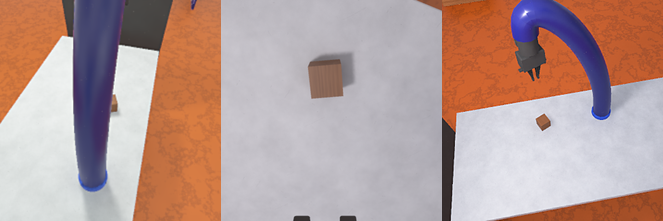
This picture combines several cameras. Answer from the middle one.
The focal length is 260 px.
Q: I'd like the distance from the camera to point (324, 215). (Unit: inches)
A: Maybe 20.8 inches.
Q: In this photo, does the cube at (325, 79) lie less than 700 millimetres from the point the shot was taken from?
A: Yes
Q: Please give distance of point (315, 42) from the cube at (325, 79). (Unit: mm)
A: Roughly 71 millimetres.
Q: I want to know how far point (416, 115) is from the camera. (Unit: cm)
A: I'd estimate 45.9 centimetres.
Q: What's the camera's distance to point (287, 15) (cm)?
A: 40.3 centimetres, roughly.
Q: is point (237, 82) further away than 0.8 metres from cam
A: No
